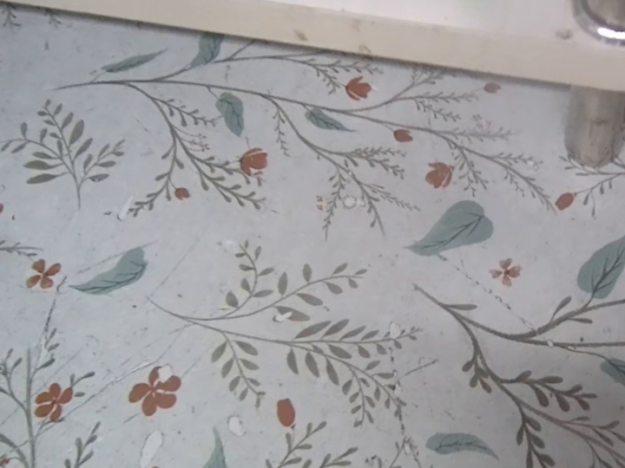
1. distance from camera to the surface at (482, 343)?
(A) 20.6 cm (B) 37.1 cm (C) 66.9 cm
A
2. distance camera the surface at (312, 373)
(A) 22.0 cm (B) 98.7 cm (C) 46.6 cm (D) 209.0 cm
A
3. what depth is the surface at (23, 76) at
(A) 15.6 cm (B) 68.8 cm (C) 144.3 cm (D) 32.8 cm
D
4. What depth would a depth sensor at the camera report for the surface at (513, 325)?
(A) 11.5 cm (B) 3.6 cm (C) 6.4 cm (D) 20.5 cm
D
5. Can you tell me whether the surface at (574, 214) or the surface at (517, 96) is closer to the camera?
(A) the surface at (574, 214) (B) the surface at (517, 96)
A
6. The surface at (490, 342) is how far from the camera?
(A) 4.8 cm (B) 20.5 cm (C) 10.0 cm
B
